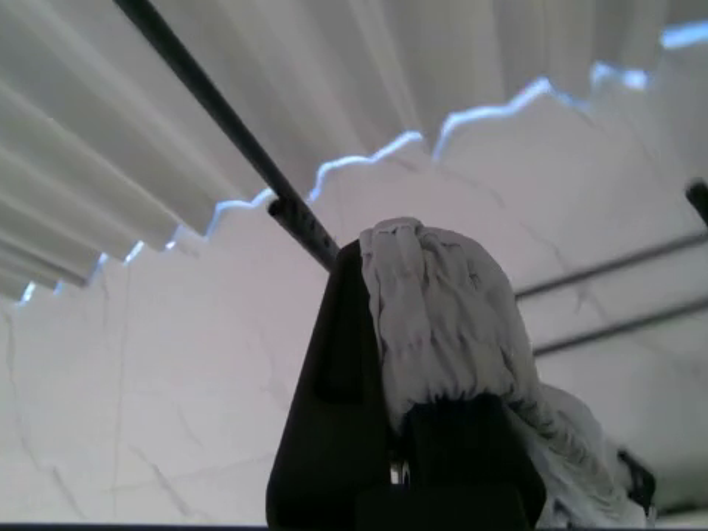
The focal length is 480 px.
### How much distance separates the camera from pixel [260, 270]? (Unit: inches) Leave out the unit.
57.2

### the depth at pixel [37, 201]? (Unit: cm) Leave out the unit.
134.9

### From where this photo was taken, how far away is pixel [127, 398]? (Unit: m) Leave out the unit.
1.427

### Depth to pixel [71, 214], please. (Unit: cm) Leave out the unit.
142.7

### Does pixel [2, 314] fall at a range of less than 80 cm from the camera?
no

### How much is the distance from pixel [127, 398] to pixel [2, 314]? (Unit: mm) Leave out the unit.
783

